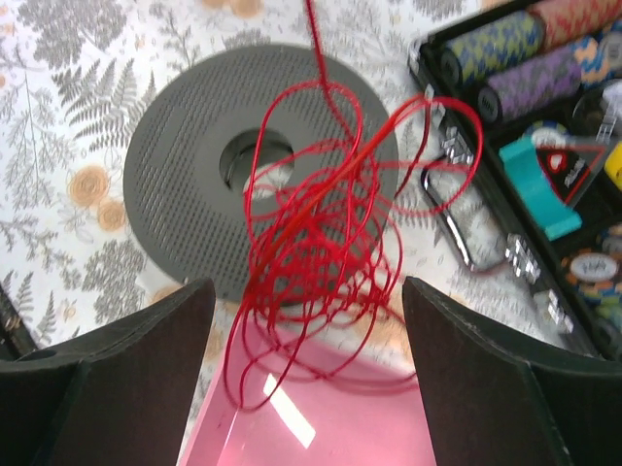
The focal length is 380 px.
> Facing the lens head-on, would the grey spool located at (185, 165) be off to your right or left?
right
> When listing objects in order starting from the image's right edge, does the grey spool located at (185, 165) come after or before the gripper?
after
